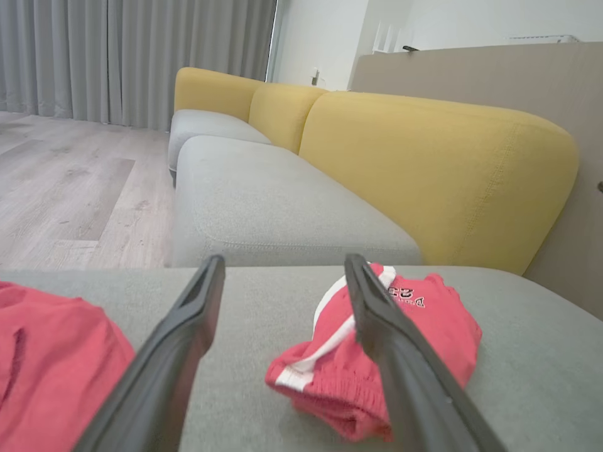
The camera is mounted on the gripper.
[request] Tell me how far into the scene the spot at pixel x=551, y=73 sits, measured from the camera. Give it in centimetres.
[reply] 88
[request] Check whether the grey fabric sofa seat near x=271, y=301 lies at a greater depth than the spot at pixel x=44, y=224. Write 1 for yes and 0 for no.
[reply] 0
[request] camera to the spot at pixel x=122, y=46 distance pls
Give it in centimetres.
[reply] 284
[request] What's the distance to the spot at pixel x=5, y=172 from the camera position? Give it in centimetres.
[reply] 142
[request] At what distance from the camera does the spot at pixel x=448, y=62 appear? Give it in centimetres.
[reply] 122
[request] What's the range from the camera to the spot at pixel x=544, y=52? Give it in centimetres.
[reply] 90
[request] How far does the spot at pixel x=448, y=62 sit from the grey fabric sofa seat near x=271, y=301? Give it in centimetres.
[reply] 127
